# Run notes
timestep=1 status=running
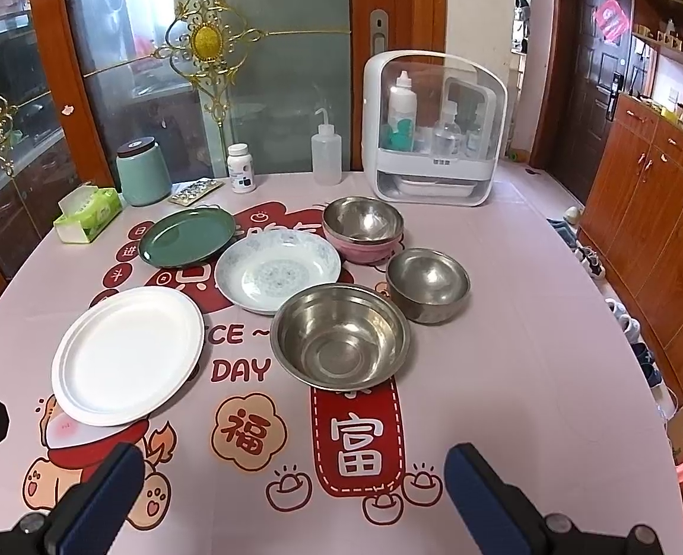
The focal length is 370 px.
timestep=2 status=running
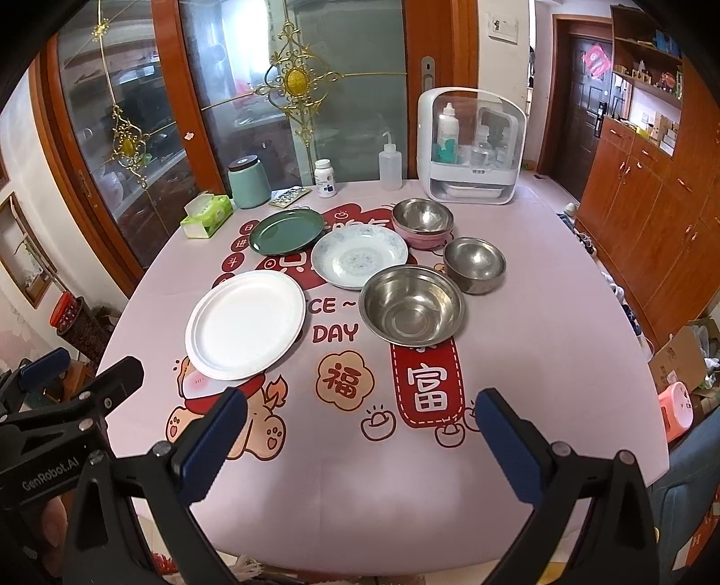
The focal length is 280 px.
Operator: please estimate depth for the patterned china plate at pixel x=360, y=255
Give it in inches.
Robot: Looking through the camera, the patterned china plate at pixel x=360, y=255 is about 20.6 in away.
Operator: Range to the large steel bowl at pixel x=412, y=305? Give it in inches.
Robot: The depth at the large steel bowl at pixel x=412, y=305 is 17.2 in.
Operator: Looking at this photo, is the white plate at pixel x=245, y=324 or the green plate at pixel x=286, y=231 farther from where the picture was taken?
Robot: Between the green plate at pixel x=286, y=231 and the white plate at pixel x=245, y=324, the one that lies farther from the camera is the green plate.
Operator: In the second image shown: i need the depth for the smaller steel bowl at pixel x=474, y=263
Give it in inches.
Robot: Seen from the camera, the smaller steel bowl at pixel x=474, y=263 lies at a depth of 17.7 in.
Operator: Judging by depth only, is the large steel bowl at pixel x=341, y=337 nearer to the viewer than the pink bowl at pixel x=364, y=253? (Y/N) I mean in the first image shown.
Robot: Y
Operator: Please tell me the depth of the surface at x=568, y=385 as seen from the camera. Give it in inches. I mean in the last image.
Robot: From where the picture was taken, the surface at x=568, y=385 is about 12.8 in away.
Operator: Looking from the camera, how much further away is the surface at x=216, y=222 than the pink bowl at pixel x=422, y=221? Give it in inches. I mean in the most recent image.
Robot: The surface at x=216, y=222 is more remote from the camera than the pink bowl at pixel x=422, y=221 by 4.7 in.
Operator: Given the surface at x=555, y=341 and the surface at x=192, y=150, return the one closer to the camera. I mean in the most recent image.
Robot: Looking at the surface at x=555, y=341 and the surface at x=192, y=150, what sits nearer the lens is the surface at x=555, y=341.
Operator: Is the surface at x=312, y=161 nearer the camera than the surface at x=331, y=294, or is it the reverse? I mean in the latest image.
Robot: Of the surface at x=312, y=161 and the surface at x=331, y=294, the camera is closer to the surface at x=331, y=294.
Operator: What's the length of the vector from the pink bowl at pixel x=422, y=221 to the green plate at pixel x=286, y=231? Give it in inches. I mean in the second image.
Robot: Going straight from the pink bowl at pixel x=422, y=221 to the green plate at pixel x=286, y=231 covers 11.9 in.
